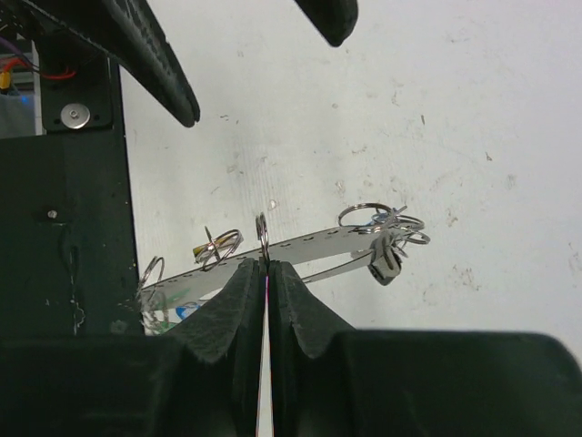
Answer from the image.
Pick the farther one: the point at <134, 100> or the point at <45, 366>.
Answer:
point at <134, 100>
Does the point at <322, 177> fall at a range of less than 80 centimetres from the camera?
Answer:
Yes.
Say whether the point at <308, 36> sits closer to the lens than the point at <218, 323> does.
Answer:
No.
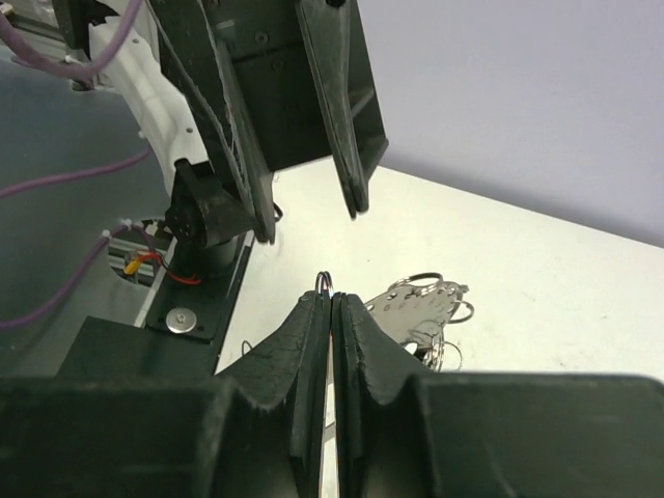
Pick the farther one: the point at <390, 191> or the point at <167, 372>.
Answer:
point at <390, 191>
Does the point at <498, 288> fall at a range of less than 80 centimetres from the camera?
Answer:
Yes.
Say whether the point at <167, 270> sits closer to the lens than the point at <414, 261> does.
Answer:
Yes.
